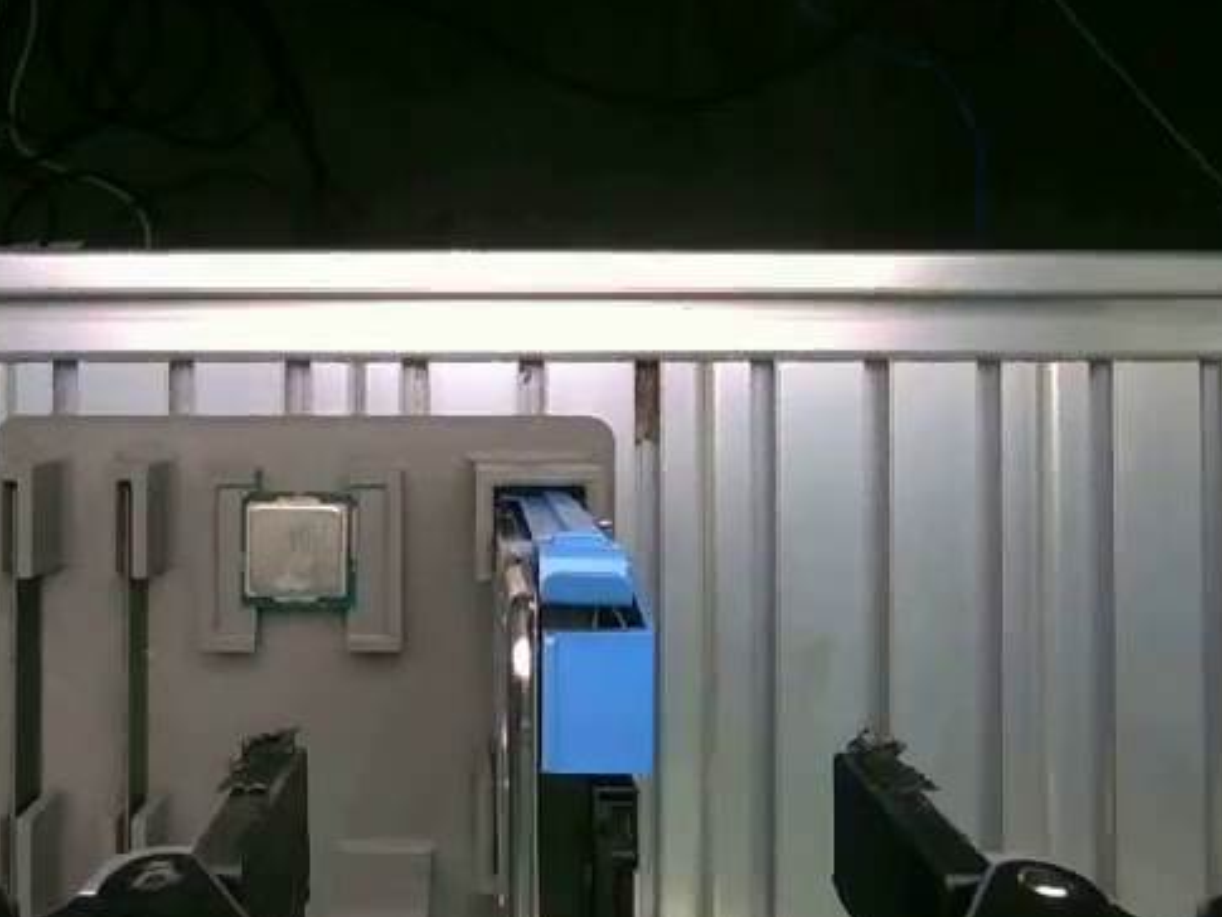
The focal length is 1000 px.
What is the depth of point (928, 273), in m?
0.344
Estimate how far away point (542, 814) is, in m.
0.185
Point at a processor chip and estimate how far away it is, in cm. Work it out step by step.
Position in the image: (298, 537)
Edges: (296, 605), (300, 494)
Apparent size = √((300 − 296)² + (605 − 494)²) = 111 px
True size ≈ 3.6 cm
Depth = focal length × true size / apparent size = 1000 × 3.6 / 111 = 32.4 cm
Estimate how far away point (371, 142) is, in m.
1.173
